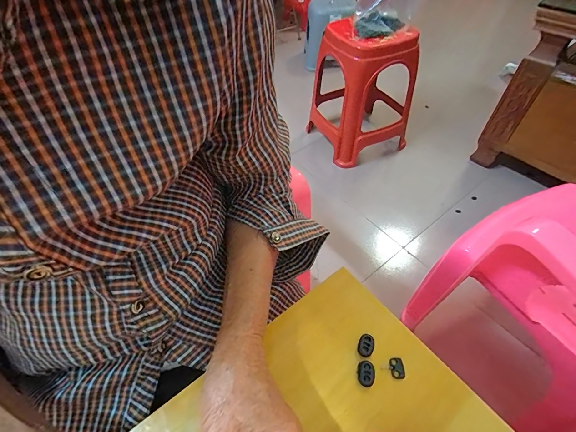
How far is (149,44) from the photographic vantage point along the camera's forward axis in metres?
0.160

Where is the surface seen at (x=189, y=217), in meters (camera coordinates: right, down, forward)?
(-0.084, 0.001, 0.255)

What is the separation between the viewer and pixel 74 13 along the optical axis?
5.27 inches

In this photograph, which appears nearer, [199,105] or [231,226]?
[199,105]

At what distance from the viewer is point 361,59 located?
86.3 cm

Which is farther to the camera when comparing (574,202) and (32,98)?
(574,202)

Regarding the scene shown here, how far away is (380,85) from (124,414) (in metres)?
1.234

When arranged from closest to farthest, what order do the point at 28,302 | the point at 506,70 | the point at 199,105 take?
the point at 199,105 → the point at 28,302 → the point at 506,70

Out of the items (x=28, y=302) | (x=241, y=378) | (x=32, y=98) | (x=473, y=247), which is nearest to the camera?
(x=32, y=98)

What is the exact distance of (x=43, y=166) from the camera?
0.156 metres

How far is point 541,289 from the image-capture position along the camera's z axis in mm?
513

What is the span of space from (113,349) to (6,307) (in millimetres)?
91

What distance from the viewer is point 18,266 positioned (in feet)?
0.518

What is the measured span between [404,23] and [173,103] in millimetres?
1002

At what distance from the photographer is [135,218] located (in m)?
0.224

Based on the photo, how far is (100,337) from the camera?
0.840ft

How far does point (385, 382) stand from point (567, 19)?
0.902 m

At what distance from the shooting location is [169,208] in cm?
24.6

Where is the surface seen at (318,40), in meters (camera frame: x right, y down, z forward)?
(0.155, -0.884, 1.493)

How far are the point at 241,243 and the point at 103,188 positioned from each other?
169 mm

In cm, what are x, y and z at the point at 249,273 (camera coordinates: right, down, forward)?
(-3.8, 5.6, 28.9)

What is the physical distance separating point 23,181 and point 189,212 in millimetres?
118

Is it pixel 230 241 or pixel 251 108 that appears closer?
pixel 251 108
